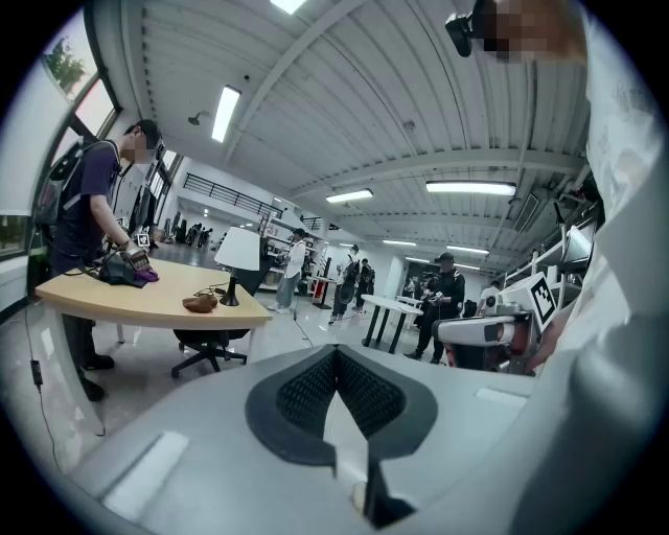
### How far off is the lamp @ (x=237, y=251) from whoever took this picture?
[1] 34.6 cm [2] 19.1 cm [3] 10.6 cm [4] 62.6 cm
[4]

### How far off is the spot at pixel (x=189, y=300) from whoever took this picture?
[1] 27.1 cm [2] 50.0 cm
[2]

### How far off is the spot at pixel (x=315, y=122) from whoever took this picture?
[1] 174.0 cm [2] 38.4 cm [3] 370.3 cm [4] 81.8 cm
[1]

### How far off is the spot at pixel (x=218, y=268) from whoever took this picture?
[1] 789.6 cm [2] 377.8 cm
[2]

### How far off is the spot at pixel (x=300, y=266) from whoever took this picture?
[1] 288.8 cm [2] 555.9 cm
[1]

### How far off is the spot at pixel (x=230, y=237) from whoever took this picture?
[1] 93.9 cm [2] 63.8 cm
[2]

